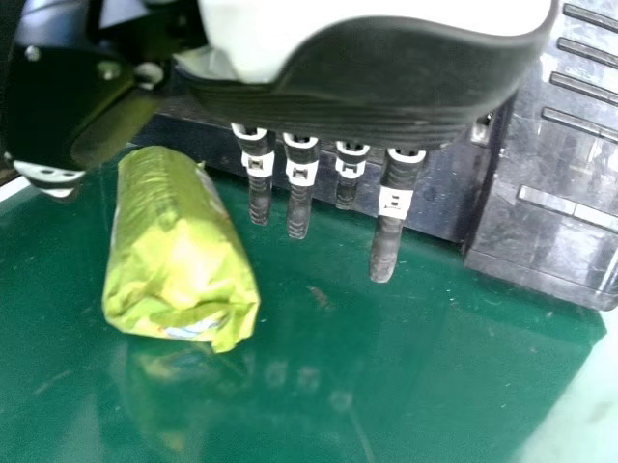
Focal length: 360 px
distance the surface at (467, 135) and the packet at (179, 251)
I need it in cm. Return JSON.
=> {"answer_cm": 17.7}
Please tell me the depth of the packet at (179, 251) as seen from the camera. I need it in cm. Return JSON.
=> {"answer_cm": 13.1}
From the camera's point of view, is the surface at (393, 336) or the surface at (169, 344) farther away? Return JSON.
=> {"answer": "surface at (393, 336)"}
